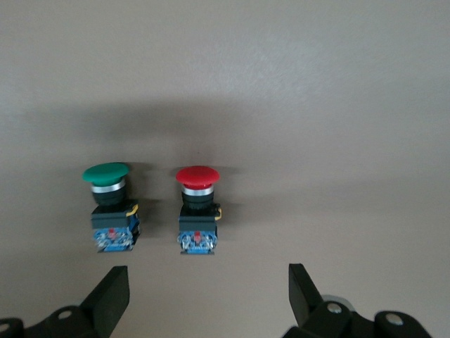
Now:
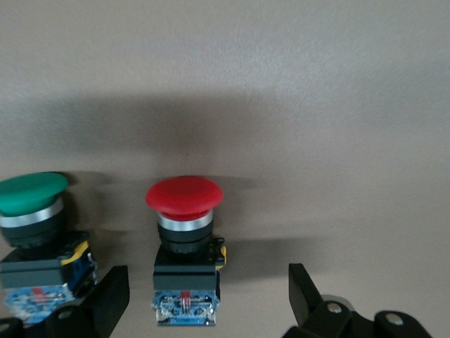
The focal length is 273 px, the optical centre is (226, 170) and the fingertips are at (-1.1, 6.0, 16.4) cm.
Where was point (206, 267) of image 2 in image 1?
[209, 217]
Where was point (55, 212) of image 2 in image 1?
[121, 186]
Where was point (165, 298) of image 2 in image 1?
[185, 237]
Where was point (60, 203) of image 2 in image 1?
[124, 181]
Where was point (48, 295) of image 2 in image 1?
[118, 233]
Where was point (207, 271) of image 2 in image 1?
[210, 220]
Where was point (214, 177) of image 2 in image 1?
[214, 166]
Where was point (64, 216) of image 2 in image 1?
[125, 189]
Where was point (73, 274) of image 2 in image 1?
[130, 224]
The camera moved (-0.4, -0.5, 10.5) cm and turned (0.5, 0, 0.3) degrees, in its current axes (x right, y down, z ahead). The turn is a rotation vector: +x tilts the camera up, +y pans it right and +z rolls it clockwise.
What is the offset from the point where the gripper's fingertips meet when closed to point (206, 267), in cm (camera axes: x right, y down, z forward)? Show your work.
In image 1: (209, 217)
Lens distortion: small
Corrected for the turn = (209, 217) rotated by (-0.5, 0, -0.3) degrees = (209, 220)
Parallax in y = 220 - 267 = -47 px
Pixels from centre = 220 - 170 = 50 px
Depth = (focal length * move down - pixels from centre * move ahead) / parallax = (273 * (-0.5) - 50 * 10.5) / (-47) = (-136.5 - 525) / (-47) = -661.5 / (-47) = 14.1 cm
Right of the camera = (x - centre x) * depth / focal length = (206 - 226) * 14.1 / 273 = -1.0 cm
Down from the camera = (y - centre y) * depth / focal length = (267 - 170) * 14.1 / 273 = 5.0 cm
From the fingertips = (right, down, depth) - fingertips = (-1.0, 5.0, 14.1) - (-1.1, 6.0, 16.4) = (0.1, -1.0, -2.3) cm
If I closed now, would that point be between the fingertips? maybe
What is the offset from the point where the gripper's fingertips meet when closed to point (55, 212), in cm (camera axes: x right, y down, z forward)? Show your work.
In image 1: (121, 186)
Lens distortion: small
Corrected for the turn = (121, 186) rotated by (-0.5, 0, -0.3) degrees = (121, 189)
Parallax in x = 121 - 55 = 66 px
Pixels from centre = 121 - 226 = -105 px
Depth = (focal length * move right - pixels from centre * move ahead) / parallax = (273 * (-0.4) - (-105) * 10.5) / 66 = (-109.2 - (-1102.5)) / 66 = 993.3 / 66 = 15.0 cm
Right of the camera = (x - centre x) * depth / focal length = (55 - 226) * 15.0 / 273 = -9.4 cm
Down from the camera = (y - centre y) * depth / focal length = (212 - 170) * 15.0 / 273 = 2.3 cm
From the fingertips = (right, down, depth) - fingertips = (-9.4, 2.3, 15.0) - (-1.1, 6.0, 16.4) = (-8.3, -3.7, -1.4) cm
If I closed now, would that point be between the fingertips? no
